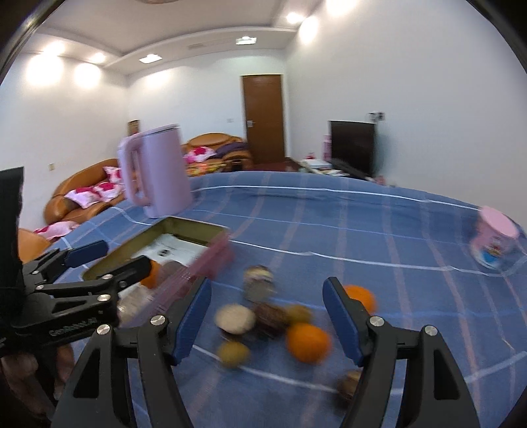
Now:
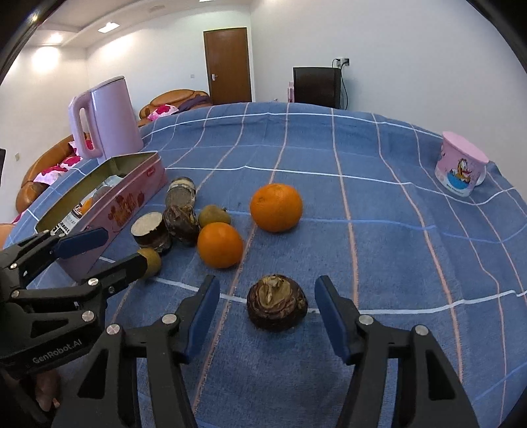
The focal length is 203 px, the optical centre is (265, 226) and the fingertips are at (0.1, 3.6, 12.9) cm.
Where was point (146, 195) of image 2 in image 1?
[214, 271]
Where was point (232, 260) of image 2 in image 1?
[321, 358]
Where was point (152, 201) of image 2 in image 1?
[222, 280]
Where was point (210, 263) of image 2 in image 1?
[300, 359]
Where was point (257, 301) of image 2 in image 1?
[343, 391]
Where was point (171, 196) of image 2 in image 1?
[253, 287]
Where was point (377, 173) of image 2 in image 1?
[424, 258]
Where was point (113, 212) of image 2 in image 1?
[186, 292]
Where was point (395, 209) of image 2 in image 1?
[440, 297]
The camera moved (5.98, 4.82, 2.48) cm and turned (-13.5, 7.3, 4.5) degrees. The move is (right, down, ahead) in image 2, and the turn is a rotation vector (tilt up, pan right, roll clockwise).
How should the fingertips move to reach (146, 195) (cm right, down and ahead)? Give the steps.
In image 1: (214, 271)
Lens distortion: too large to triangulate
Depth by eye ≈ 23.1 cm
Right of the camera ≈ -15.7 cm
Down from the camera ≈ -4.1 cm
From the fingertips = (right, down, depth) - fingertips = (-15.7, -4.1, 23.1) - (0.1, 3.6, 12.9) = (-15.8, -7.7, 10.2) cm
Would closing now pinch that exact spot? no
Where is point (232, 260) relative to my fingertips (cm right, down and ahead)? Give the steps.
In image 1: (321, 358)
Lens distortion: too large to triangulate
Depth by eye ≈ 14.6 cm
Right of the camera = (x - centre x) * depth / focal length = (232 - 265) * 14.6 / 203 = -2.4 cm
Down from the camera = (y - centre y) * depth / focal length = (260 - 226) * 14.6 / 203 = 2.4 cm
From the fingertips = (right, down, depth) - fingertips = (-2.4, 2.4, 14.6) - (0.1, 3.6, 12.9) = (-2.5, -1.2, 1.7) cm
Would closing now pinch that exact spot? no
